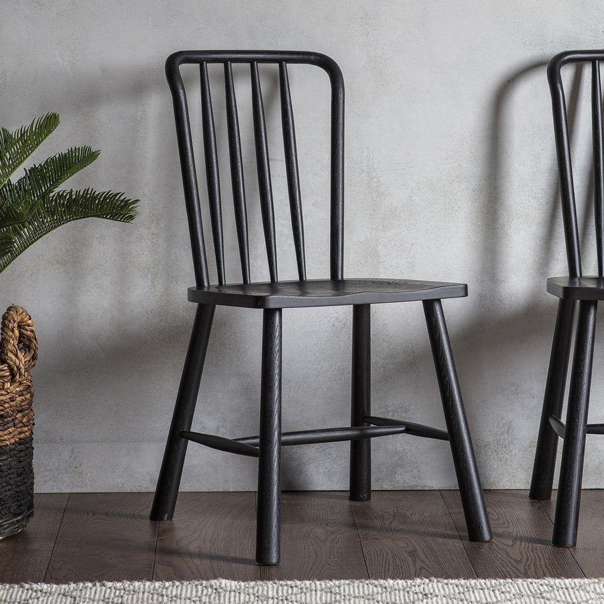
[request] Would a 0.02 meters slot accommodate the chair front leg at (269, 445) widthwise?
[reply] No.
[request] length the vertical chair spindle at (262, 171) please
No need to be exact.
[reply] 41 centimeters.
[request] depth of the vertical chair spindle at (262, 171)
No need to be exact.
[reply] 202 centimeters.
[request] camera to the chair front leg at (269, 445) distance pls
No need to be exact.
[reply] 176 centimeters.
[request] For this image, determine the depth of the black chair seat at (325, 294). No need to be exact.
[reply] 176 centimeters.
